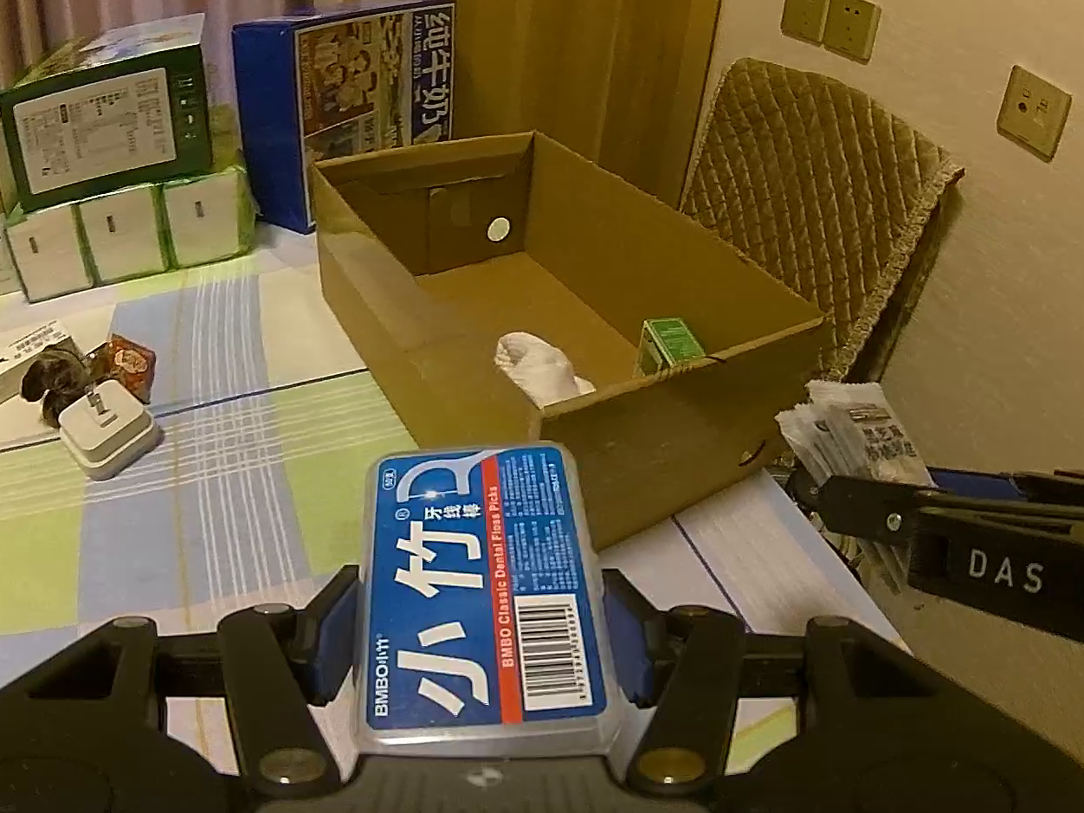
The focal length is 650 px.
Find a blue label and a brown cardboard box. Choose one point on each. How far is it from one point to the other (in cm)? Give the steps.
Blue label: at (479, 630), depth ≈ 12.6 cm
Brown cardboard box: at (594, 259), depth ≈ 54.5 cm
Gap in the image plane ≈ 20.9 cm
Depth gap = 54.5 - 12.6 = 41.9 cm
Distance = √(gap in the image plane² + depth gap²) = √(20.9² + 41.9²) = 46.8 cm
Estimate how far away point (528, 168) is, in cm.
57.2
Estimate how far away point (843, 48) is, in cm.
68.6
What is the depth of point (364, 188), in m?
0.505
